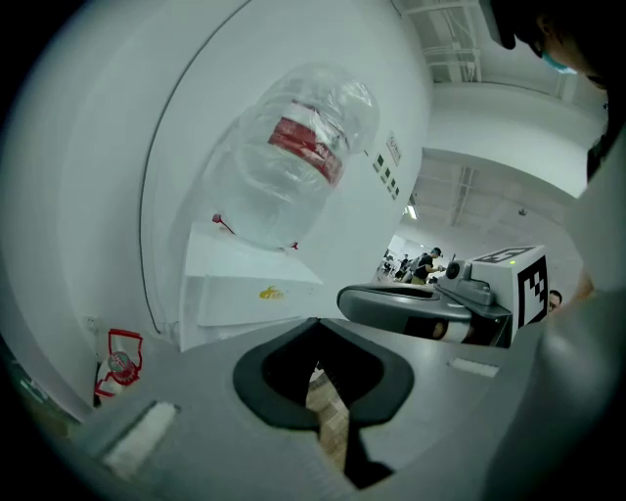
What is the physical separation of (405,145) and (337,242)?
3.121 ft

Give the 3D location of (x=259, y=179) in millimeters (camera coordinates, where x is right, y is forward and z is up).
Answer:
(-90, 220, 114)

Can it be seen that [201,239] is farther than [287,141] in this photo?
Yes

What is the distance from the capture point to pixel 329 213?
67.8cm

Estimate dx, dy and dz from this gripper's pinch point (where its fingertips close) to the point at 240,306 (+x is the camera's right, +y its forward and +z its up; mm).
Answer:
(-135, 117, -45)

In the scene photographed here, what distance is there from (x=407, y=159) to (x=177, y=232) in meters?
1.50

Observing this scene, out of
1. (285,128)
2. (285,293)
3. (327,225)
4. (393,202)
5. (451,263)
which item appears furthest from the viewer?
(393,202)

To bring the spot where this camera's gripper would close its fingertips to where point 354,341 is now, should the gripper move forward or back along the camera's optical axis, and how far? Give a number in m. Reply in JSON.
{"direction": "back", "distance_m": 0.038}

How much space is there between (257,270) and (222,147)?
0.24 metres

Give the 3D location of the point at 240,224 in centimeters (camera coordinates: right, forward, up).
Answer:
(-14.6, 27.0, 4.9)

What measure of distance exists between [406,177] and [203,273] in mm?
1482

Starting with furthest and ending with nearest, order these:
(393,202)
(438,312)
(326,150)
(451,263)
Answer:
(393,202) > (326,150) > (451,263) > (438,312)

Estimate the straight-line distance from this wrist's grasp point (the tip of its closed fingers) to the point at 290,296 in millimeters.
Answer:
200

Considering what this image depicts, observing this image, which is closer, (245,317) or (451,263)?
(451,263)

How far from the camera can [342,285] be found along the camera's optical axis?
107.1cm

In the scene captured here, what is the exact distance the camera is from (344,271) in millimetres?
1004

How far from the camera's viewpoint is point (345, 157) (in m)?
0.29

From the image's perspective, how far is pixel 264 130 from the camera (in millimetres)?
203

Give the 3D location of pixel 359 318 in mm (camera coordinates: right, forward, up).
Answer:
(36, 111, -56)

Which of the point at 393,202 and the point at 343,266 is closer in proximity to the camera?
the point at 343,266

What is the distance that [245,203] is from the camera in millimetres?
240

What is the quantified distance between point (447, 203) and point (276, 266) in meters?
5.81

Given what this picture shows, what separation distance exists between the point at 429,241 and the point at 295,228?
683.5cm

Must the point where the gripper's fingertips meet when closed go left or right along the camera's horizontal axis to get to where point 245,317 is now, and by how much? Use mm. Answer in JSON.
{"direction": "left", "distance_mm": 135}

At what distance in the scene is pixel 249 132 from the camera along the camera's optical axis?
207 mm

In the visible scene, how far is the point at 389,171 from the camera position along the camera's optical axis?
878 mm

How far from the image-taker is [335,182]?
0.31 meters
